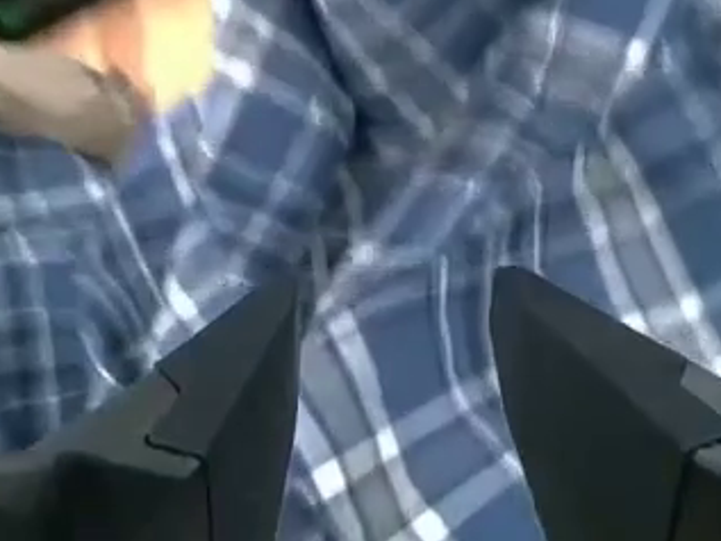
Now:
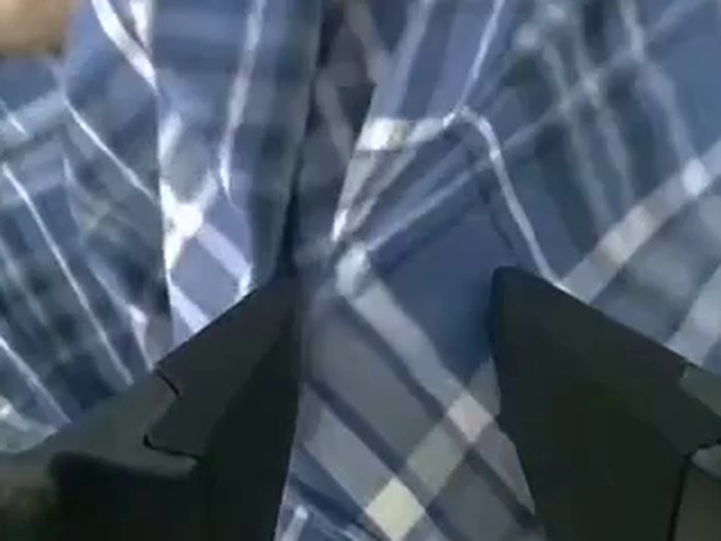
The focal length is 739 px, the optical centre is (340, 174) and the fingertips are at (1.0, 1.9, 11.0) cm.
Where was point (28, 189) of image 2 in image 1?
[34, 255]
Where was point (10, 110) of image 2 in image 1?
[37, 188]
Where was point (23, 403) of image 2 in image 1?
out of view
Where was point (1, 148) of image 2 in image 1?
[19, 216]
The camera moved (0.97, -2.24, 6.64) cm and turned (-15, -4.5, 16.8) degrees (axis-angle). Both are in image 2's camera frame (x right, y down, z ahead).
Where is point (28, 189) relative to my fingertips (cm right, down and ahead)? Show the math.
Match in image 1: (34, 255)
Lens distortion: small
With the camera's turn undone = (34, 255) rotated by (15, 4.5, -16.8) degrees = (109, 138)
Disparity in x = 109 − 28 = 81 px
Pixels from centre = 109 − 340 = -231 px
Depth = (focal length × move right − pixels from centre × move ahead) ÷ disparity = (739 × 0.97 − (-231) × 6.64) ÷ 81 = (716.83 − (-1533.84)) ÷ 81 = 2250.67 ÷ 81 = 27.8 cm
Right of the camera = (x − centre x) × depth ÷ focal length = (28 − 340) × 27.8 ÷ 739 = -11.7 cm
Down from the camera = (y − centre y) × depth ÷ focal length = (189 − 174) × 27.8 ÷ 739 = 0.6 cm
Offset = (right, down, depth) − fingertips = (-11.7, 0.6, 27.8) − (1.0, 1.9, 11.0) = (-12.7, -1.3, 16.8) cm
Between the fingers? no
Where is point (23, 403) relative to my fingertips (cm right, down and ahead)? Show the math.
Match in image 1: out of view, so can't triangulate
Depth by eye ≈ 23.9 cm
Right of the camera = (x − centre x) × depth ÷ focal length = (23 − 340) × 23.9 ÷ 739 = -10.3 cm
Down from the camera = (y − centre y) × depth ÷ focal length = (403 − 174) × 23.9 ÷ 739 = 7.4 cm
Offset = (right, down, depth) − fingertips = (-10.3, 7.4, 23.9) − (1.0, 1.9, 11.0) = (-11.3, 5.5, 12.9) cm
Between the fingers? no
